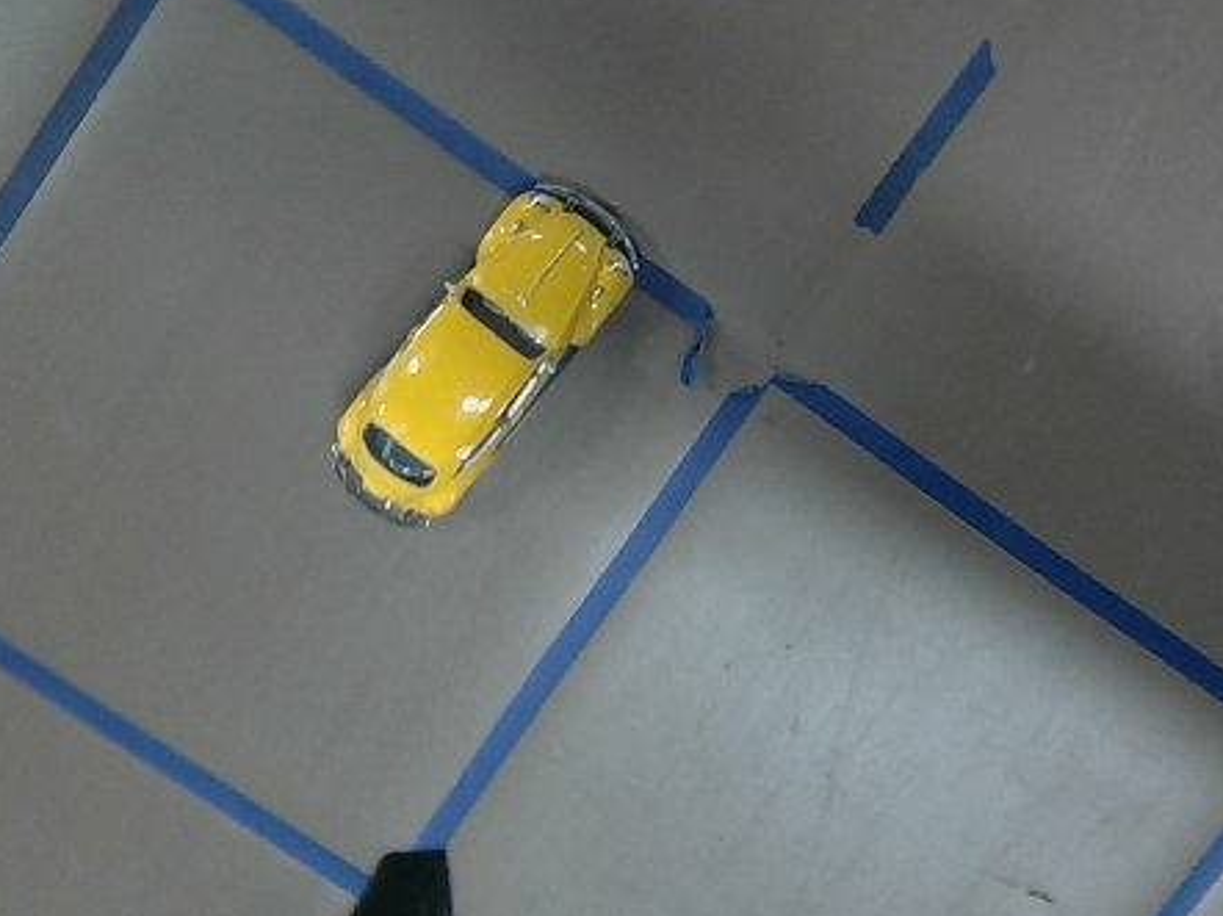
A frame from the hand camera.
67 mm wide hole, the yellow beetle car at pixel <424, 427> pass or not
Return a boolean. true
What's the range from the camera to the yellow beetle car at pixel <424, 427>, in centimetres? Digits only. 40.5
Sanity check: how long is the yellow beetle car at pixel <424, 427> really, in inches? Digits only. 5.0
